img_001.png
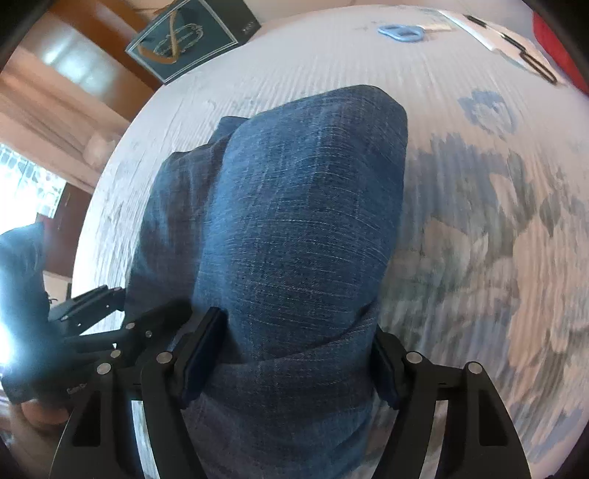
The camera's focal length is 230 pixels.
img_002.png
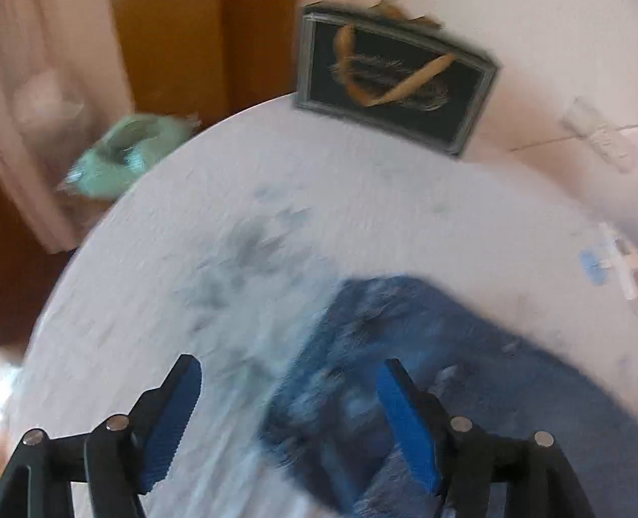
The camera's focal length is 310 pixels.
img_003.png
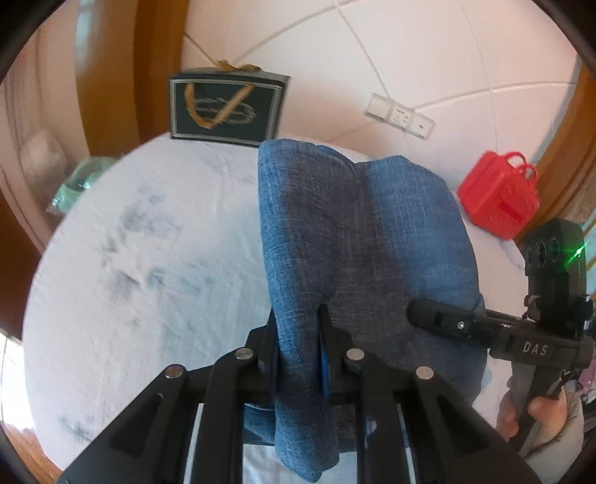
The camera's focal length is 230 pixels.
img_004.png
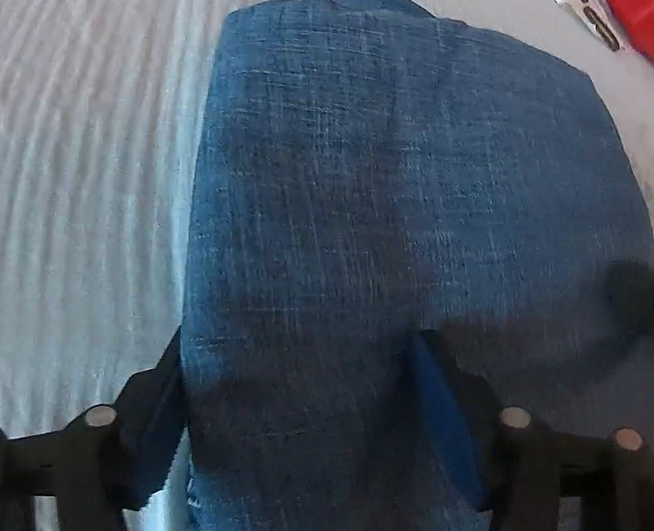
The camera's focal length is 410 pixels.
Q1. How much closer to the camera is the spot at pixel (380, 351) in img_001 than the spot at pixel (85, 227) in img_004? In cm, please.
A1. 5.0 centimeters

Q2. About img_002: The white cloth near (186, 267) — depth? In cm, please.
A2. around 24.4 centimeters

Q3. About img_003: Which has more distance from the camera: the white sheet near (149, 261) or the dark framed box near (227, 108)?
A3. the dark framed box

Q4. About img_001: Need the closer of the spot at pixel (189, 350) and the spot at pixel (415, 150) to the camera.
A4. the spot at pixel (189, 350)

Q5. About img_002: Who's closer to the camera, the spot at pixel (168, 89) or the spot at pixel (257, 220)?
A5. the spot at pixel (257, 220)

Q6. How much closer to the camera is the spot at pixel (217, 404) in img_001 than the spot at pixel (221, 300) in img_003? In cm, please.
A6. 21.9 centimeters

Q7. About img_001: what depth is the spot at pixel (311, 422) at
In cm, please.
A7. around 7.7 centimeters

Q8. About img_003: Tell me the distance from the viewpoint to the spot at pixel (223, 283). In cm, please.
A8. around 32.3 centimeters

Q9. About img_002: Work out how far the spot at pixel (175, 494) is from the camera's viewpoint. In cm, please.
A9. around 14.9 centimeters

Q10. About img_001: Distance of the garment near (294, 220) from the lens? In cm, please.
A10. around 8.6 centimeters

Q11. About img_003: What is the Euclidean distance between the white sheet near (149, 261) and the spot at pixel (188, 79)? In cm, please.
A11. around 44.4 centimeters

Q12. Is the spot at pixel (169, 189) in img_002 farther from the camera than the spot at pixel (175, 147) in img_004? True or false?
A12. true

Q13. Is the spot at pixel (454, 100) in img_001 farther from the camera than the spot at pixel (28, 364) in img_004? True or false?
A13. true

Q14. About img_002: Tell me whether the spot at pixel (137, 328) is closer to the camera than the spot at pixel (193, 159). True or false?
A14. true

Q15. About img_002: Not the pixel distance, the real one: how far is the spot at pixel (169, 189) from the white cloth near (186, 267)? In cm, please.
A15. around 9.7 centimeters

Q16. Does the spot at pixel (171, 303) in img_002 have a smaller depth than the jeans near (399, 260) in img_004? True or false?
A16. false

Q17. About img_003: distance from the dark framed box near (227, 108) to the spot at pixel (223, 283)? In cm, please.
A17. around 42.7 centimeters

